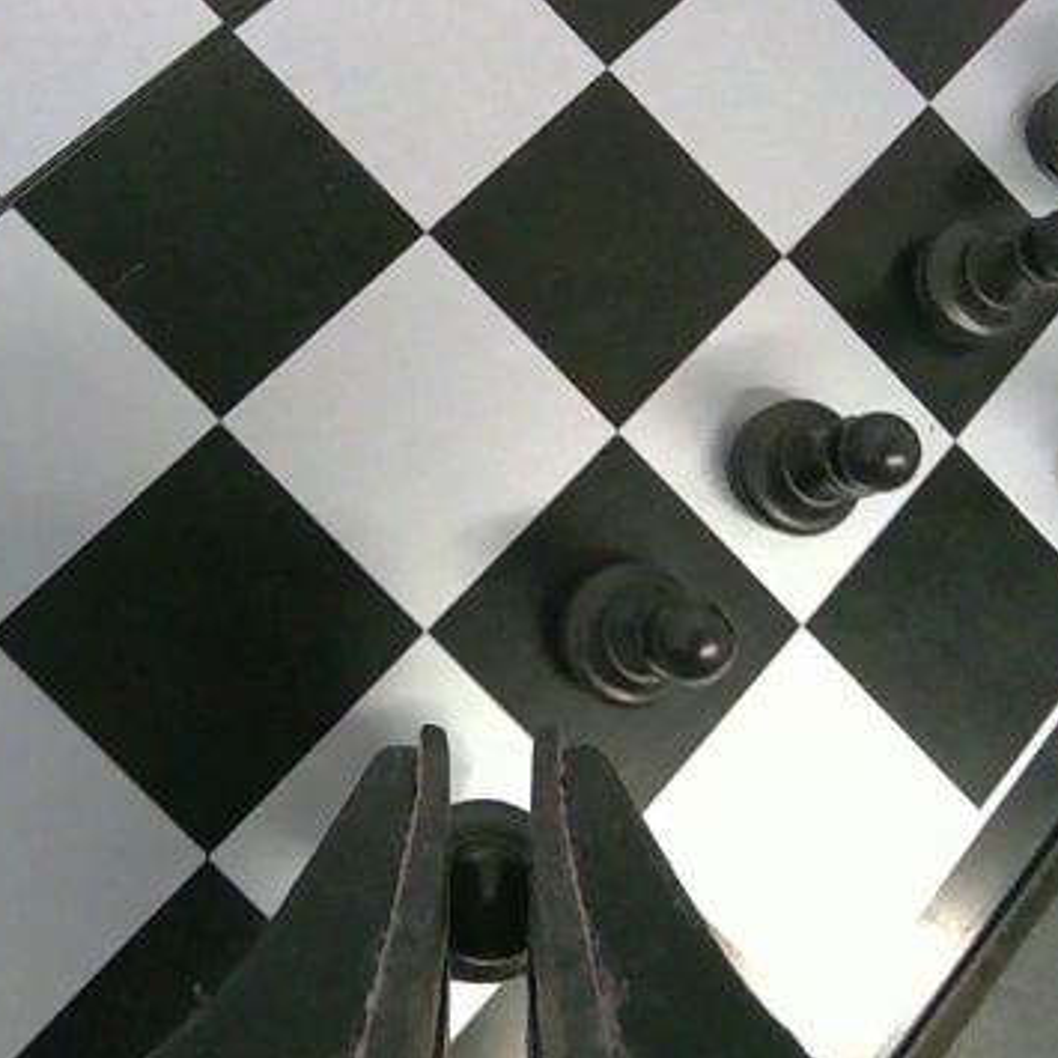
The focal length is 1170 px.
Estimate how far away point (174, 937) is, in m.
0.12
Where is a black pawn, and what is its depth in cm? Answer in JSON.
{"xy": [484, 880], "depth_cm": 10.0}
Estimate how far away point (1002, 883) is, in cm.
13.6
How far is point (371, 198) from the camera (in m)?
0.13
